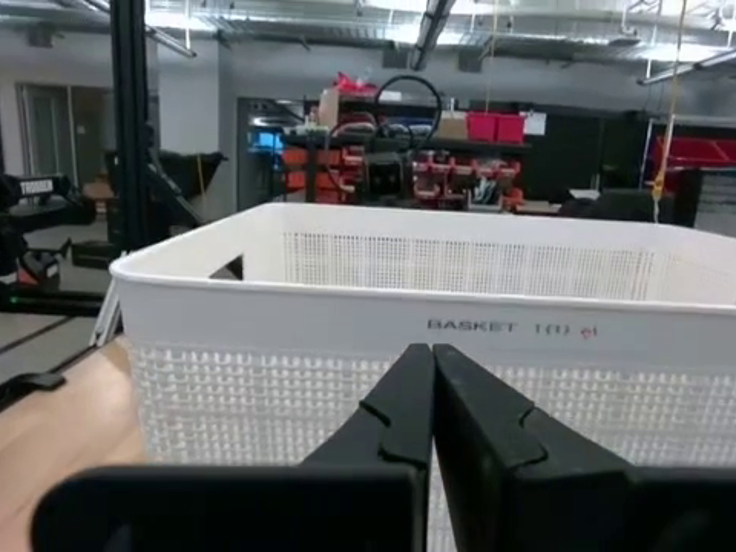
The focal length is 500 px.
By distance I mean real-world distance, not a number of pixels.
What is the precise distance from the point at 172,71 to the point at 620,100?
377.3 centimetres

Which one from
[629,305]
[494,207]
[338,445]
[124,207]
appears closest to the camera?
[338,445]

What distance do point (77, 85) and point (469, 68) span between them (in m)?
3.263

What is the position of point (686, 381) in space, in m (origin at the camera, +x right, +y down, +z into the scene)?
(0.114, 0.037, 0.173)

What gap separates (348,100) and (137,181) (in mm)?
2116

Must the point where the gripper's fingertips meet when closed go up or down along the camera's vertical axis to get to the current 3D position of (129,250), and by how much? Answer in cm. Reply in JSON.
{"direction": "up", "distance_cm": 5.6}

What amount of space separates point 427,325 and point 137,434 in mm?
384

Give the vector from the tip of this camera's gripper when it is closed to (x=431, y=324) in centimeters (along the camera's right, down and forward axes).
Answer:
(0.9, -0.3, 6.1)

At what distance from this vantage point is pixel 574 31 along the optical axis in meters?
3.586

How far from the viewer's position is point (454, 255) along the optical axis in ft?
1.412

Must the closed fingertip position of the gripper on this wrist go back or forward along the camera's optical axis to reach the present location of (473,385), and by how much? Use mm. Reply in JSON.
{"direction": "back", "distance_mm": 28}

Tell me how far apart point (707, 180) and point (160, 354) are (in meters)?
2.400

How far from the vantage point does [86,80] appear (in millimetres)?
4188

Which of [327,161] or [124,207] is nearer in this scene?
[124,207]

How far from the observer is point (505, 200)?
207.4 centimetres

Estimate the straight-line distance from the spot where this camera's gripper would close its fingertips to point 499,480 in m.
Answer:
0.050

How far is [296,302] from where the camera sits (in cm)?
16.9

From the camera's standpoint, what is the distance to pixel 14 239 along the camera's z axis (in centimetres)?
74.4

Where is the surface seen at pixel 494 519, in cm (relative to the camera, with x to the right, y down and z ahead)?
(1.6, 3.1, 6.1)

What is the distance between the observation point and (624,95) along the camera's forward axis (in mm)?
3806

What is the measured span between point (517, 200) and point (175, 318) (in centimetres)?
205.6

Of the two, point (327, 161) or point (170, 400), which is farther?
point (327, 161)

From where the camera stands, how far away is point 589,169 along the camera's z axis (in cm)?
363.6

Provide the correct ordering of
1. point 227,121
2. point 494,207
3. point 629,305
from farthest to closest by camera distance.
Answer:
point 227,121 > point 494,207 > point 629,305

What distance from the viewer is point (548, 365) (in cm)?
17.3

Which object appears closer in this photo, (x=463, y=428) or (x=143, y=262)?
(x=463, y=428)

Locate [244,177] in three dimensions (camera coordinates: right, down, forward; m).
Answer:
(-1.112, -0.893, 4.508)
